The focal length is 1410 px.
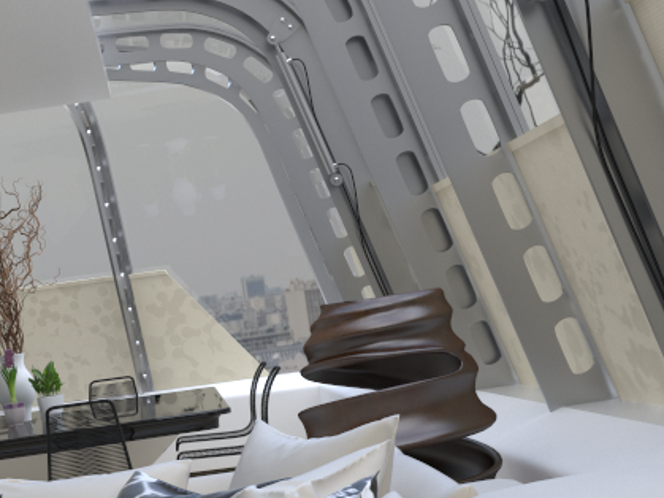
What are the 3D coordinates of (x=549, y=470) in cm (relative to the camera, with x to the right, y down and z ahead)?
(68, 69, 433)

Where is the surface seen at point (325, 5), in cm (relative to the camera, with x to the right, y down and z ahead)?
(-2, -114, 677)

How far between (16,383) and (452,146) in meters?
4.62

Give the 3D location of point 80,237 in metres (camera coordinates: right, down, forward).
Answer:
(-2.06, -0.09, 11.77)

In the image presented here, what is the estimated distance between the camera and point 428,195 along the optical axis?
6.77m

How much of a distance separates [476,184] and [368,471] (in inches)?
110

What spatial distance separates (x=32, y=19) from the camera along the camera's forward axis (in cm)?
754

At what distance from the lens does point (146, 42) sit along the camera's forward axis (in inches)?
400

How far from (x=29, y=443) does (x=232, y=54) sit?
12.8ft

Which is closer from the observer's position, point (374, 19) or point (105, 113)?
point (374, 19)

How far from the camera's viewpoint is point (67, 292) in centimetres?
1183

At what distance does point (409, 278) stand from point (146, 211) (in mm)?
4003

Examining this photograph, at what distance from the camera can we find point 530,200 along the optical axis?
5250 mm

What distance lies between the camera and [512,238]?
523 cm

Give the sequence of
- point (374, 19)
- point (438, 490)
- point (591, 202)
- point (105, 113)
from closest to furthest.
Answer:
point (438, 490) → point (591, 202) → point (374, 19) → point (105, 113)

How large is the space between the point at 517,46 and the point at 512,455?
141 centimetres

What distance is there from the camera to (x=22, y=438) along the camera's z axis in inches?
294

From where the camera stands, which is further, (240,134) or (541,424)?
(240,134)

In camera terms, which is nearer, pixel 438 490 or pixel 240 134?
pixel 438 490

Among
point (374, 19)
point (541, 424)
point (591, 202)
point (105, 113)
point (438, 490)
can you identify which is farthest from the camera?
point (105, 113)

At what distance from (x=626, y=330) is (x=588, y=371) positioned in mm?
507

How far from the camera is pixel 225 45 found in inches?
401

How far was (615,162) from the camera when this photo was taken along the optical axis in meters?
3.68
